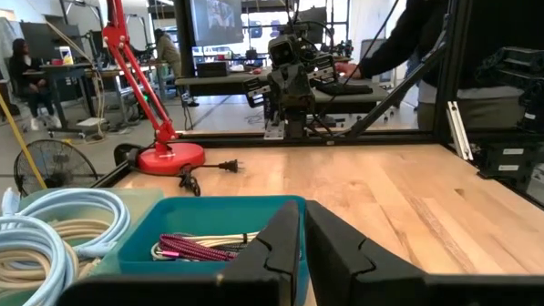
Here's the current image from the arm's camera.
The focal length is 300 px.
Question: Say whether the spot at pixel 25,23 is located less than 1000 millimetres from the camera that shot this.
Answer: no

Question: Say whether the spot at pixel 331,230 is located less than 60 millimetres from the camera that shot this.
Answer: no

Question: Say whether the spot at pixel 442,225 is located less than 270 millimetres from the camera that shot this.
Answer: no

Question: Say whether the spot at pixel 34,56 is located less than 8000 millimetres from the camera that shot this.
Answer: yes

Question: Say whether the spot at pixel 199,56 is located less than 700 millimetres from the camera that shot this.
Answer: no

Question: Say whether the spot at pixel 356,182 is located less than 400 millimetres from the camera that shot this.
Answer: no

